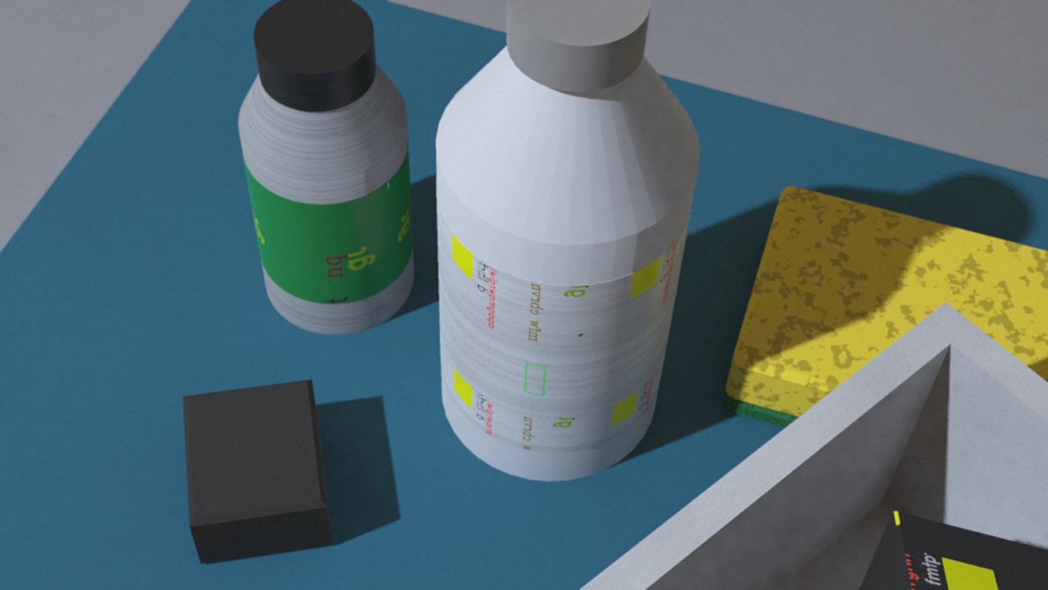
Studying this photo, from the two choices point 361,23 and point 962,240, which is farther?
point 962,240

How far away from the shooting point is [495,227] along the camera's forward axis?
13.08 inches

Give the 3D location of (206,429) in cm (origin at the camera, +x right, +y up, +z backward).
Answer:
(-8.3, -3.5, -39.0)

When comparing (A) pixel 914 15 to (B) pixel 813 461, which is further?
(A) pixel 914 15

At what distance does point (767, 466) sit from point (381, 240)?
5.38 inches

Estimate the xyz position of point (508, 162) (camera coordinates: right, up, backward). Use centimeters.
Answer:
(-0.3, 2.9, -32.7)

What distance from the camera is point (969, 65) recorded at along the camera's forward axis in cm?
182.8

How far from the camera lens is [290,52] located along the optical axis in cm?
36.9

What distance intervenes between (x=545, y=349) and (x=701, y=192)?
0.442ft

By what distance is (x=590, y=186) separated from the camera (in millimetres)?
325

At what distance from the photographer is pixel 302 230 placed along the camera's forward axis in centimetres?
40.1

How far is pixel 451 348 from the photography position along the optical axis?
388 millimetres

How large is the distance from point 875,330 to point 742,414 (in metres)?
0.044

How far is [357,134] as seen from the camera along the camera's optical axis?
1.253 feet

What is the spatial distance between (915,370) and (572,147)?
0.316ft

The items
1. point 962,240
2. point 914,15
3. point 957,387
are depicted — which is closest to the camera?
point 957,387

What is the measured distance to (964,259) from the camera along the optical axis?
0.430 metres
